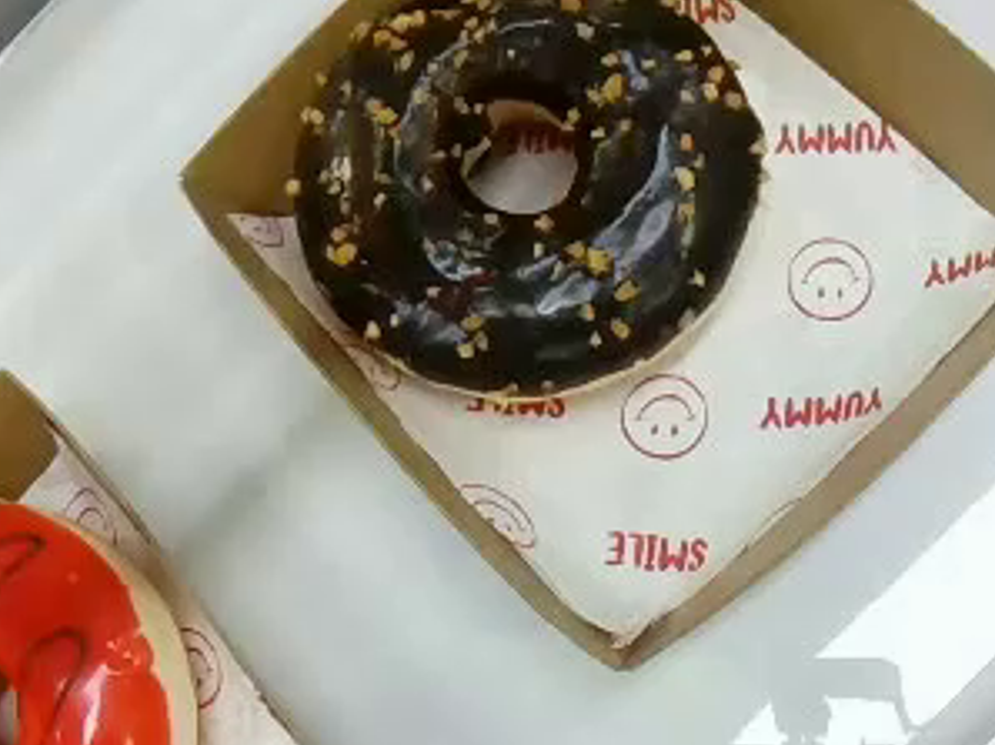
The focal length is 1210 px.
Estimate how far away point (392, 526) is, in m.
0.254
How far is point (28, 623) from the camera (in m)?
0.235
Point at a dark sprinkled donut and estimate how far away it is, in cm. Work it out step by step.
Location: (492, 302)
Opposite edges: (310, 269), (738, 82)
Span in pixels = √((738 - 310)² + (269 - 82)²) = 467 px
Real span ≈ 9.2 cm
Depth = focal length · real span / span in pixels = 1210 · 9.2 / 467 = 23.8 cm
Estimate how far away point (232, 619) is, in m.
0.259
